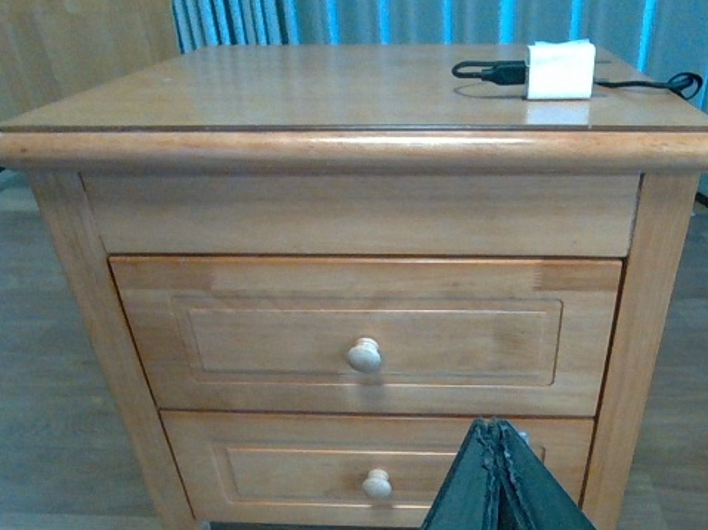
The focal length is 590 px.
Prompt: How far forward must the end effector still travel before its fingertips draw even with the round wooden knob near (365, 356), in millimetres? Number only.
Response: 283

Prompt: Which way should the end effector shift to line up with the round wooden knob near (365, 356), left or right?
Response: left

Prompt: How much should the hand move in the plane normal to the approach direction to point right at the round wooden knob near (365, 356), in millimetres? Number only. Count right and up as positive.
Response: [-55, -184]

